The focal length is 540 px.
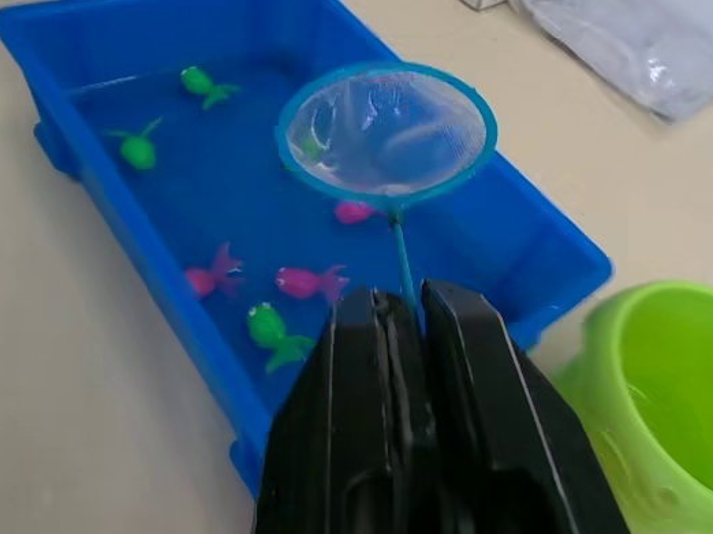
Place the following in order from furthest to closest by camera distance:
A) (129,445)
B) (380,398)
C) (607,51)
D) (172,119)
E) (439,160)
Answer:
(607,51) > (172,119) > (129,445) > (439,160) > (380,398)

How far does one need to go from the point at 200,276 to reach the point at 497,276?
0.164m

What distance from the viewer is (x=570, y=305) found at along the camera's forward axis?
23.8 cm

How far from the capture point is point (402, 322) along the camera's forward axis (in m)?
0.078

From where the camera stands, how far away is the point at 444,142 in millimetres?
178

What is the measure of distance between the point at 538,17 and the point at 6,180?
0.487 metres

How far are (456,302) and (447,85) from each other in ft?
0.432

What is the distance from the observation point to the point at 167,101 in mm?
346

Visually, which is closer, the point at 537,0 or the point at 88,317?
the point at 88,317

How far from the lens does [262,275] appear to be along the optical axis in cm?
28.4

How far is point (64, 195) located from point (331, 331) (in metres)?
0.288

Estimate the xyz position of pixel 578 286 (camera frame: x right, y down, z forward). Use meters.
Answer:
(0.104, 0.009, 0.246)

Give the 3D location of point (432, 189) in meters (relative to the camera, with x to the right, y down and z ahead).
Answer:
(0.024, -0.024, 0.166)

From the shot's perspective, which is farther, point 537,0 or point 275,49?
point 537,0

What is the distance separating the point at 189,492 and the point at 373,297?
7.66 inches

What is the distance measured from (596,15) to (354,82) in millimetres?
477

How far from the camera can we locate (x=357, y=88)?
19.1 cm

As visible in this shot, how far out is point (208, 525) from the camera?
23.3 centimetres

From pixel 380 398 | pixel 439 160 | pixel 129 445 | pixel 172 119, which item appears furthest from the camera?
pixel 172 119

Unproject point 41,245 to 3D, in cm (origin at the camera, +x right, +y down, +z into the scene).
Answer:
(-17.0, -1.2, 28.9)

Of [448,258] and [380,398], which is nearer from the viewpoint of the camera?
[380,398]

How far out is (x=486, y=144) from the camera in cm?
17.3

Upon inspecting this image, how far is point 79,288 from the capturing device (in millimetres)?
279
